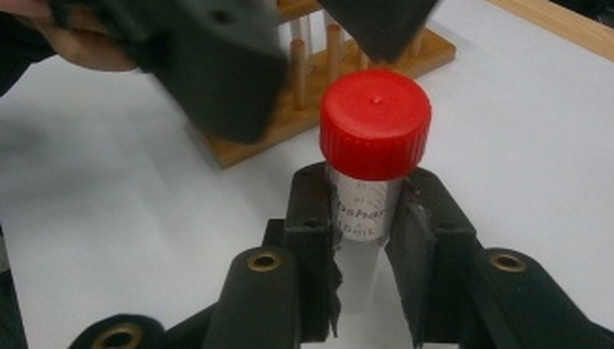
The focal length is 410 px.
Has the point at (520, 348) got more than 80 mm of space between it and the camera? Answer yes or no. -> No.
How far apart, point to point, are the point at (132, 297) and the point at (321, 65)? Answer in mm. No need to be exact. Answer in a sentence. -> The segment joining the point at (132, 297) and the point at (321, 65) has a length of 232 mm.
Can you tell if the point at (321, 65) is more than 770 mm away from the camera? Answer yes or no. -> No.
